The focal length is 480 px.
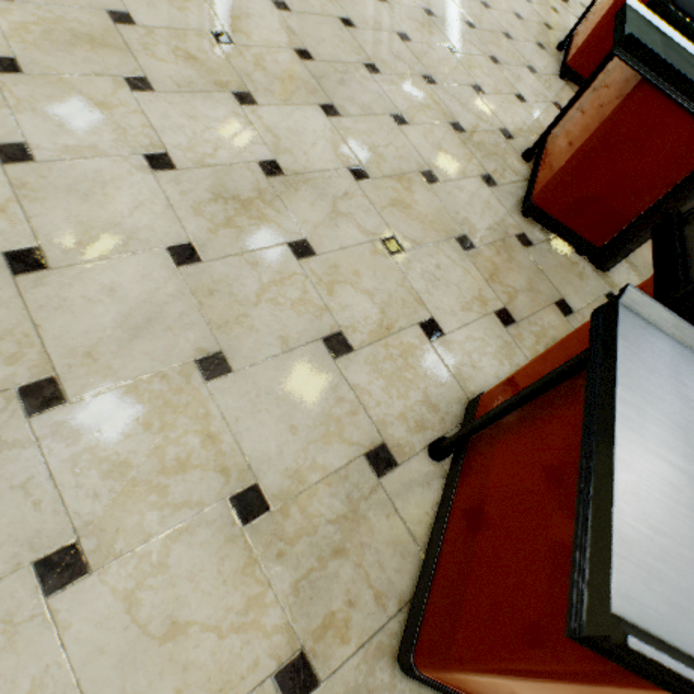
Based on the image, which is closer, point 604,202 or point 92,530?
point 92,530

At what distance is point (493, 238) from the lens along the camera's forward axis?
8.05 ft

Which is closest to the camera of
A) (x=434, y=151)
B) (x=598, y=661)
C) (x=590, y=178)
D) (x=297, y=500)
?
(x=598, y=661)

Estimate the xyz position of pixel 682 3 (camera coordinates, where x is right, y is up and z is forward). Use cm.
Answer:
(166, 170, 213)

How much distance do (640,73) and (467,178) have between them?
3.17 feet

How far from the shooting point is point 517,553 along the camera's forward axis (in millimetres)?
1081

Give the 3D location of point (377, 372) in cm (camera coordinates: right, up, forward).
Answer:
(12, -9, 179)

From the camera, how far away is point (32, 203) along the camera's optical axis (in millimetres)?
1634

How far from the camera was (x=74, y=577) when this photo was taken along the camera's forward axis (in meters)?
1.23

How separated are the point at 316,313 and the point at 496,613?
1133 mm

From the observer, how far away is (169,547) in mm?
1318

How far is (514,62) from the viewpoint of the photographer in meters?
3.72

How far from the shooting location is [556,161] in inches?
98.0

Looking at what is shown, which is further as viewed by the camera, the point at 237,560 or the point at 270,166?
the point at 270,166

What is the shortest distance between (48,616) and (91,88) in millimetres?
1820

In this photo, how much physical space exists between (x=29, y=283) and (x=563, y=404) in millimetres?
1554

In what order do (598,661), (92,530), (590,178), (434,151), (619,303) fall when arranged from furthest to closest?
(434,151)
(590,178)
(92,530)
(619,303)
(598,661)

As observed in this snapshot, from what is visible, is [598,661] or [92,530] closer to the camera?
[598,661]

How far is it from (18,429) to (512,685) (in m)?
1.30

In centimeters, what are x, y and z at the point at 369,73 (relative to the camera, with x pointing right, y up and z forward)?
(14, 164, 279)

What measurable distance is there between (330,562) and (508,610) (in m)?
0.57

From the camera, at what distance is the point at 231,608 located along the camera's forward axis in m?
1.30

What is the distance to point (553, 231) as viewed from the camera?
261 cm
